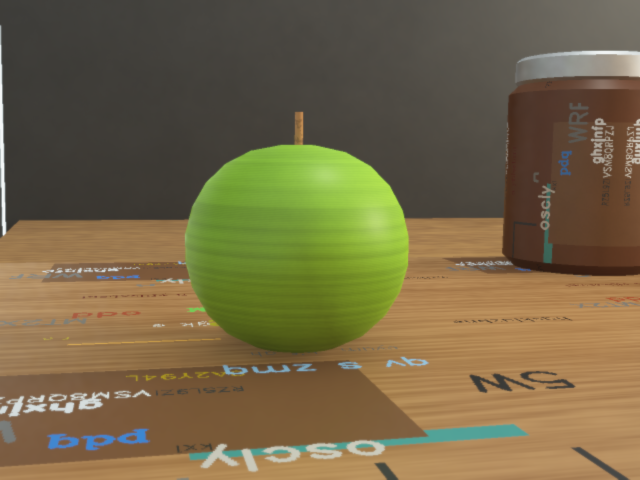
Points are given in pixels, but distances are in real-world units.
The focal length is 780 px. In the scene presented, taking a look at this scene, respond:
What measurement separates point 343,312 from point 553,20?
74.1 cm

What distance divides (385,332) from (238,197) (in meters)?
0.084

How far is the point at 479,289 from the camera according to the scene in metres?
0.367

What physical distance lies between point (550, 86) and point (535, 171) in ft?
0.150

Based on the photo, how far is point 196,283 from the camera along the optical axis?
23.1 centimetres

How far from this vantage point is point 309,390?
0.203 metres

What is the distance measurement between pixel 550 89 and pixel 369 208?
233 millimetres

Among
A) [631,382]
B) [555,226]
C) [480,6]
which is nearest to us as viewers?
[631,382]

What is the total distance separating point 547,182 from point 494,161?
0.453 metres

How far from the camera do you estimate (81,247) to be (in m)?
0.528

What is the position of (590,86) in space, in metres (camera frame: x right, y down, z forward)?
(0.140, -0.080, 0.405)

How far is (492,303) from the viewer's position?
332mm

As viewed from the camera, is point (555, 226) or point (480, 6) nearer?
point (555, 226)

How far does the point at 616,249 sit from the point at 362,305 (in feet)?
0.782

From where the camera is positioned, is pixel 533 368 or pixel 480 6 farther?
pixel 480 6

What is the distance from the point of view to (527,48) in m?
0.859

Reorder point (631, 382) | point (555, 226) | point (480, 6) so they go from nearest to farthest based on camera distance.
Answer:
point (631, 382) < point (555, 226) < point (480, 6)

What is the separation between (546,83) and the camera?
42.0 cm

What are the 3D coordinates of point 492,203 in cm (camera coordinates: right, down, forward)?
(19.2, -4.1, 86.7)

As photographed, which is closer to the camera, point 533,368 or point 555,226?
point 533,368

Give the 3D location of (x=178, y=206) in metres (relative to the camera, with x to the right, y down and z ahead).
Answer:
(-0.140, -0.033, 0.770)

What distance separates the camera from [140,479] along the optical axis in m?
0.146

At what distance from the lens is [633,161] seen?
407mm
